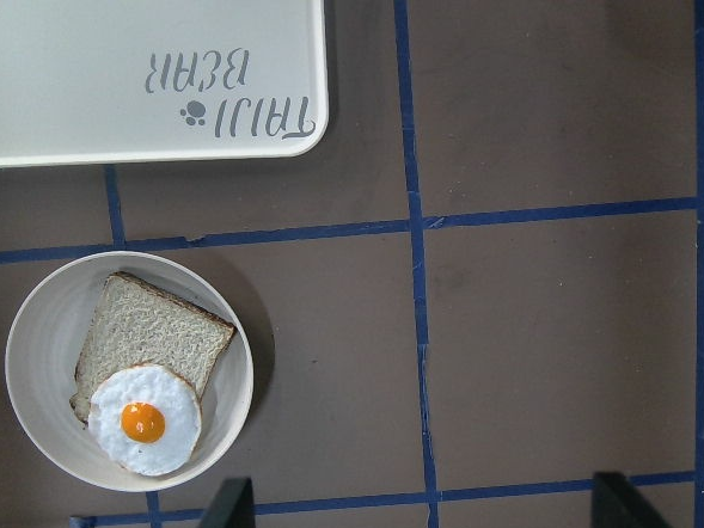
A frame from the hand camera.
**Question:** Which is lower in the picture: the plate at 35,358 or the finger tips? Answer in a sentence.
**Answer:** The finger tips are lower in the picture.

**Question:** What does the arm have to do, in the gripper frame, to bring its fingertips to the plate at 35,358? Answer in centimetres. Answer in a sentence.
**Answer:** The gripper should go 29.3 cm to the left, 3.4 cm down and 29.1 cm forward.

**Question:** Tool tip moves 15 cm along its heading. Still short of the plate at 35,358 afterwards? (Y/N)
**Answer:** Y

